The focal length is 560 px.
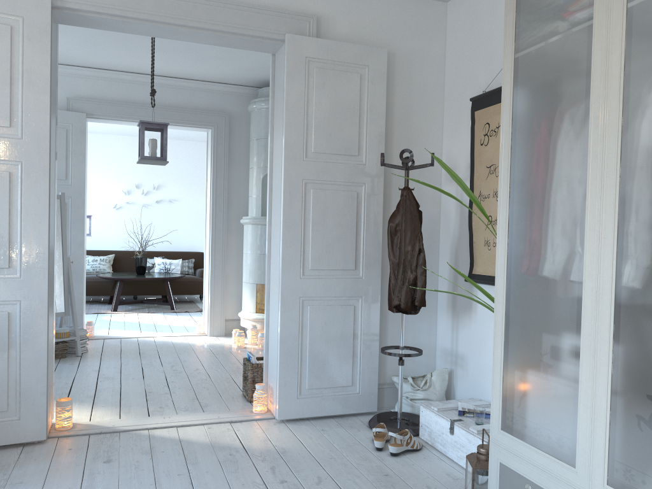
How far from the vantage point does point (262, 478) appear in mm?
2658

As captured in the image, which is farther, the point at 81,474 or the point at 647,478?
the point at 647,478

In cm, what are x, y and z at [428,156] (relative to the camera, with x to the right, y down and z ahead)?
(69, -67, 381)

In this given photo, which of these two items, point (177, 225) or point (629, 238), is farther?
point (177, 225)

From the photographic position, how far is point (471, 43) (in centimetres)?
355

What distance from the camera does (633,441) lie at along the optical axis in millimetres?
3373

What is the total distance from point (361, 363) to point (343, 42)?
2.02m

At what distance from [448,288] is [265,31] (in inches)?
78.3

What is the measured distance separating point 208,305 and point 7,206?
3.57 metres

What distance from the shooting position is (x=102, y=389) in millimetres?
4074

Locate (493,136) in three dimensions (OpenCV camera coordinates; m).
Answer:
(0.97, -0.68, 3.26)

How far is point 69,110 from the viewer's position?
5.75 metres

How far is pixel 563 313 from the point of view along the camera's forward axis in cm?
415

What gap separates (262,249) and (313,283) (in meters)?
2.58

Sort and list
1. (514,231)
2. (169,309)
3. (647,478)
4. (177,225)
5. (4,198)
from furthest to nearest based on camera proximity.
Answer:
(177,225) → (169,309) → (514,231) → (647,478) → (4,198)

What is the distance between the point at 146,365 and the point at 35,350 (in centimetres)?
196

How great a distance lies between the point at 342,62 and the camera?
137 inches

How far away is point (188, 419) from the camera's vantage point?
134 inches

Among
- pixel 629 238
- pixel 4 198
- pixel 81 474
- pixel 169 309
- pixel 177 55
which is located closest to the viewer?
pixel 81 474

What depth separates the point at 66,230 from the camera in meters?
5.74

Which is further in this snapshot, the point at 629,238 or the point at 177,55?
the point at 177,55

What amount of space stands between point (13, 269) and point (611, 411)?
12.1 feet

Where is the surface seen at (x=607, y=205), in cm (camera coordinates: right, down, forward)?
(80, -14, 161)
